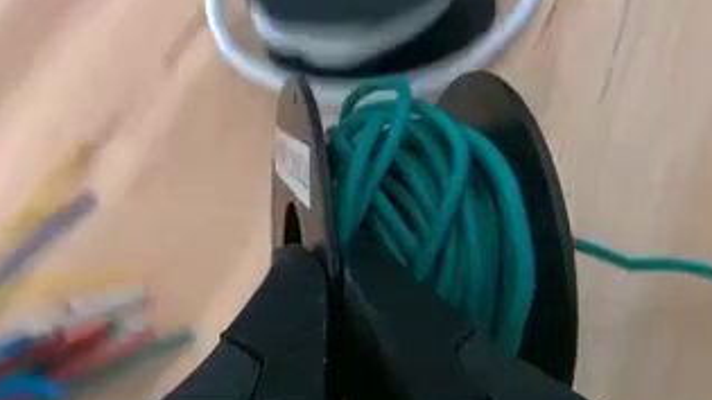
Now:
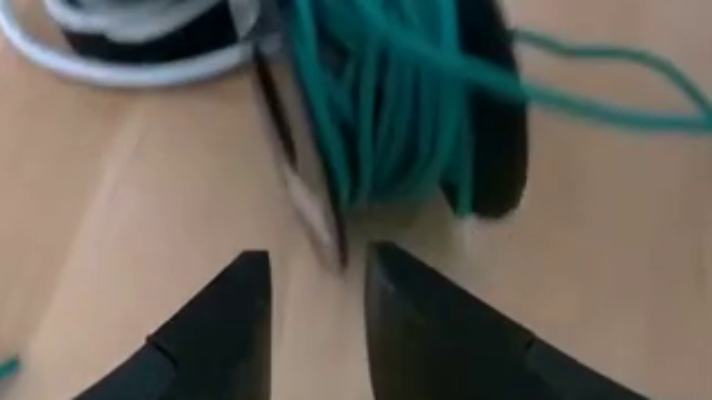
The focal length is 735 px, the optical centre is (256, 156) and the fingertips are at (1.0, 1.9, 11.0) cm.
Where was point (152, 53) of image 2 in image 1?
[344, 75]
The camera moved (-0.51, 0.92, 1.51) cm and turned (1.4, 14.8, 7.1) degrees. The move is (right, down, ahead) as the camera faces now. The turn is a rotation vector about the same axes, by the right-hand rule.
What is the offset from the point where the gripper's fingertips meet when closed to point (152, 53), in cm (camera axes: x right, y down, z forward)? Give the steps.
In image 1: (344, 75)
Lens distortion: small
Without the rotation = (344, 75) rotated by (-1.4, -14.8, -7.1) degrees = (144, 94)
Shift in y = 94 − 53 = 41 px
Pixels from centre = 94 − 156 = -62 px
Depth = (focal length × move down − pixels from centre × move ahead) ÷ shift = (735 × 0.92 − (-62) × 1.51) ÷ 41 = (676.2 − (-93.62)) ÷ 41 = 769.82 ÷ 41 = 18.8 cm
Right of the camera = (x − centre x) × depth ÷ focal length = (152 − 256) × 18.8 ÷ 735 = -2.7 cm
Down from the camera = (y − centre y) × depth ÷ focal length = (53 − 156) × 18.8 ÷ 735 = -2.6 cm
Offset = (right, down, depth) − fingertips = (-2.7, -2.6, 18.8) − (1.0, 1.9, 11.0) = (-3.7, -4.5, 7.8) cm
Between the fingers? no
